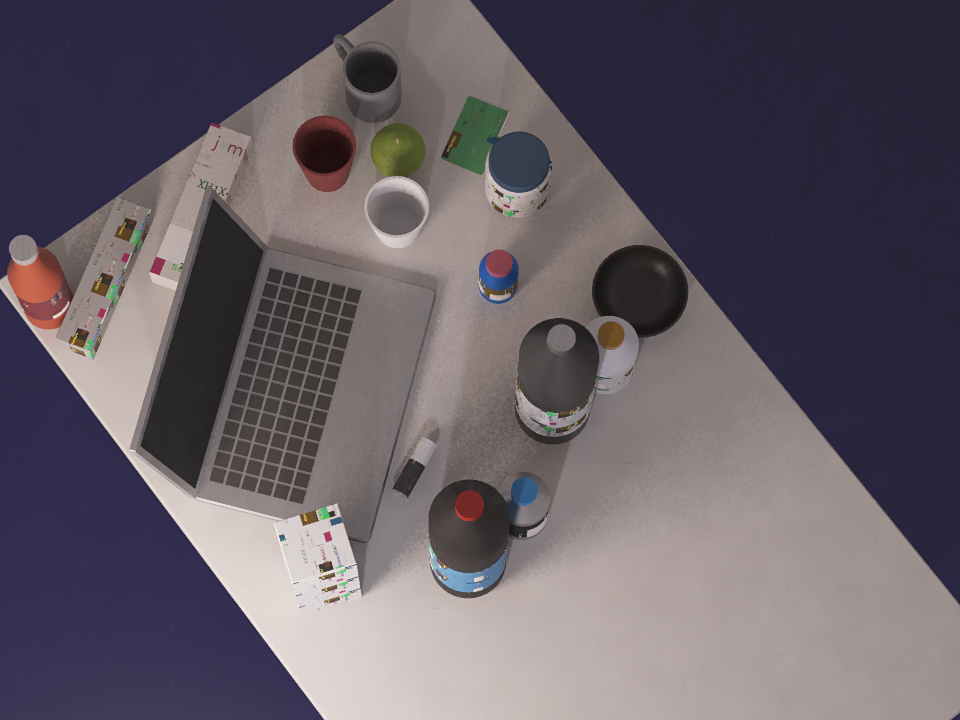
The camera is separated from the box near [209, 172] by 3.6 m.
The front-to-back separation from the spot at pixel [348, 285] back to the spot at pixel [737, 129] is 1.0 m.
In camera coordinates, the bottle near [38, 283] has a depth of 3.4 m.
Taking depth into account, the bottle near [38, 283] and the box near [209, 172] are 0.3 m apart.
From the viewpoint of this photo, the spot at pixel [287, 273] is 3.6 m away.
